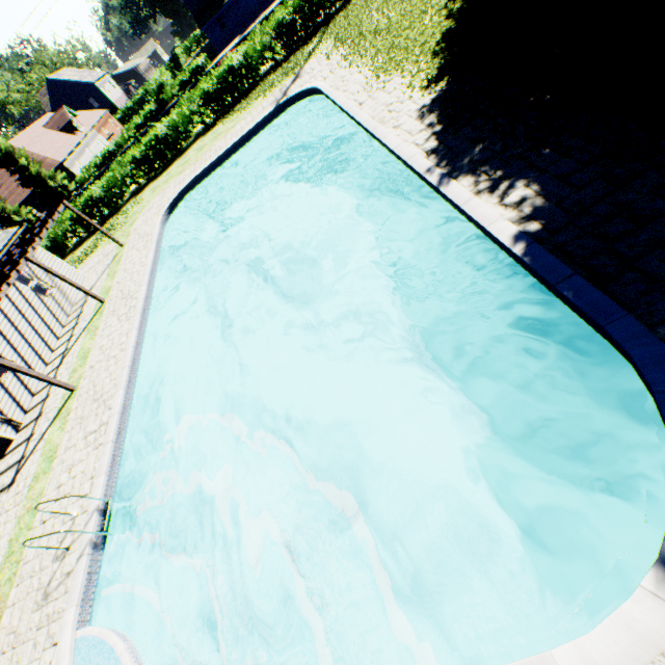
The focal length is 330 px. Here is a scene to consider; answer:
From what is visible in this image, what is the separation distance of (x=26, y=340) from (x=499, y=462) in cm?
1798

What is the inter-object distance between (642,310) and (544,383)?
7.69 feet

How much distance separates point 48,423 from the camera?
11086mm

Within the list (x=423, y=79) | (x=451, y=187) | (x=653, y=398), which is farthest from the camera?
(x=423, y=79)

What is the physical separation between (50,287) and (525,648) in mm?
21589

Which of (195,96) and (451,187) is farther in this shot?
(195,96)

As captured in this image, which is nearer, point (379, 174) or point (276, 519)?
point (276, 519)

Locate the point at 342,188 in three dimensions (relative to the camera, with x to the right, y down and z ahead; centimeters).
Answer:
(43, -625, 1445)

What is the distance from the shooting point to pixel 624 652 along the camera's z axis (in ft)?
8.81

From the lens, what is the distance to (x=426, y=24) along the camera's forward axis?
11.7 metres

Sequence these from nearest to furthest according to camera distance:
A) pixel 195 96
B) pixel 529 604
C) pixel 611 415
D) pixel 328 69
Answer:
pixel 529 604 < pixel 611 415 < pixel 328 69 < pixel 195 96

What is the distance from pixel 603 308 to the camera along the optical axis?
4062 mm

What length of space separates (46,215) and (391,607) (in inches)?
781

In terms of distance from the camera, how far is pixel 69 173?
1540 inches

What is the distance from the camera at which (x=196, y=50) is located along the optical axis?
65375mm

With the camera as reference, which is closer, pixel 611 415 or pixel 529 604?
pixel 529 604

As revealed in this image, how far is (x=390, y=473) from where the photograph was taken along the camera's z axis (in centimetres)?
650

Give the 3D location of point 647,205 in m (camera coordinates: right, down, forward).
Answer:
(4.23, -1.71, 4.46)

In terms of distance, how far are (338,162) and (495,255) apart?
1247 centimetres

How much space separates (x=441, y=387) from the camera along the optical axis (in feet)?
22.7

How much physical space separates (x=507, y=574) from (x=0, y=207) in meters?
53.9

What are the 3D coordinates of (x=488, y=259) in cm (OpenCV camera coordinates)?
(314, -147, 668)

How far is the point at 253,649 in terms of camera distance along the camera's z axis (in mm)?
5156
